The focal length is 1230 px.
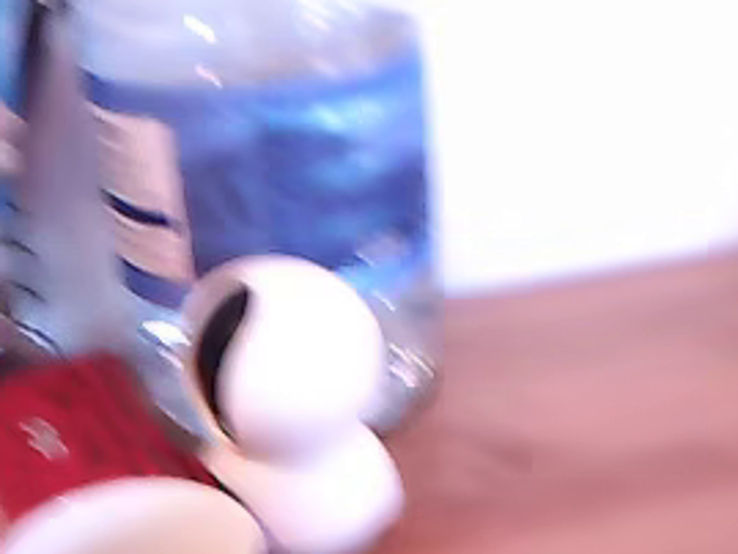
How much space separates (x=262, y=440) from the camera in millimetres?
449

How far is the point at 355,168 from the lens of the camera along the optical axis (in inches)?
19.55

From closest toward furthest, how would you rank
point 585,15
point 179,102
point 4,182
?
1. point 179,102
2. point 4,182
3. point 585,15

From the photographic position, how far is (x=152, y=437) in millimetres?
492

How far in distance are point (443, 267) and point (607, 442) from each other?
0.585 feet

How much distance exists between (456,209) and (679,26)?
0.153 m

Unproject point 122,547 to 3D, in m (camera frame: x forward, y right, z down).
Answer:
(0.382, -0.077, 0.085)

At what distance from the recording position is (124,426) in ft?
1.633

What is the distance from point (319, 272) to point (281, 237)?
39mm

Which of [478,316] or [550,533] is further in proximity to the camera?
[478,316]

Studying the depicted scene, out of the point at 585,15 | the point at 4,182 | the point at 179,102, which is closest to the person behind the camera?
the point at 179,102

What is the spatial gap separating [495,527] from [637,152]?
28.5cm

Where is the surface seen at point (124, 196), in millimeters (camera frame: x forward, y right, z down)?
(513, -101, -33)

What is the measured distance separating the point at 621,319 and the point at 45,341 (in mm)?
302

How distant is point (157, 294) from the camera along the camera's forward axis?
530mm

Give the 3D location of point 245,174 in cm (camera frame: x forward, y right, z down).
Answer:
(48.5, -4.8, -4.0)

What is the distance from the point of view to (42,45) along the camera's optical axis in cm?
54.7

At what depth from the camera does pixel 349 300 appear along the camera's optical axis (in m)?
0.459

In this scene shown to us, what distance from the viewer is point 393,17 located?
507 millimetres

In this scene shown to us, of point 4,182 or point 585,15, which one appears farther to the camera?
point 585,15

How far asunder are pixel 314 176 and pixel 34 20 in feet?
0.480

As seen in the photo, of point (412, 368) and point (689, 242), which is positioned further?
point (689, 242)

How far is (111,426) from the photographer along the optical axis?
1.633 feet
